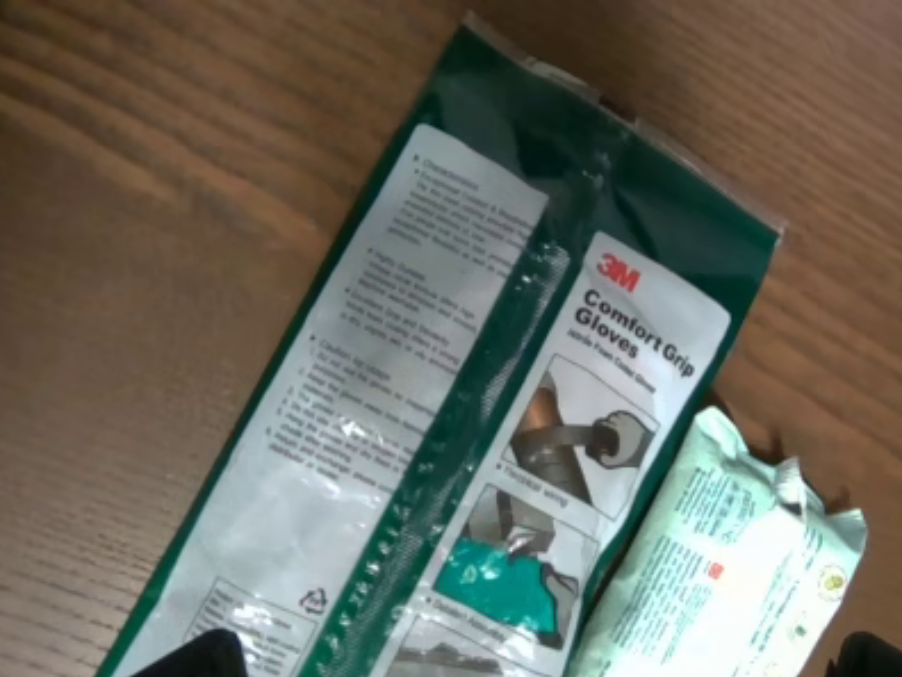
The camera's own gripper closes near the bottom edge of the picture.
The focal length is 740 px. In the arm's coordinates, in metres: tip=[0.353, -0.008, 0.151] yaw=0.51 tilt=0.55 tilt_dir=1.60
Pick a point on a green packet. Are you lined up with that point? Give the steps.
Green packet: pixel (443, 463)
Spot straight below the gripper: (402, 526)
Error right in the image ≈ 0.013 m
Error up in the image ≈ 0.020 m
Image right, in the arm's axes = (cos(yaw), sin(yaw)) = (cos(0.51), sin(0.51)) = (0.873, 0.488)
Image up, in the arm's axes = (-sin(yaw), cos(yaw)) = (-0.488, 0.873)
Move = error right × image right + error up × image up = 0.013 × (0.873, 0.488) + 0.020 × (-0.488, 0.873) = (0.002, 0.024) m
Target = tip + move = (0.353, -0.008) + (0.002, 0.024) = (0.355, 0.016) m
Length of the move = √(0.002² + 0.024²) = 0.024 m
Lined up (within 0.02 m)? 0.024 ≥ 0.02, so no
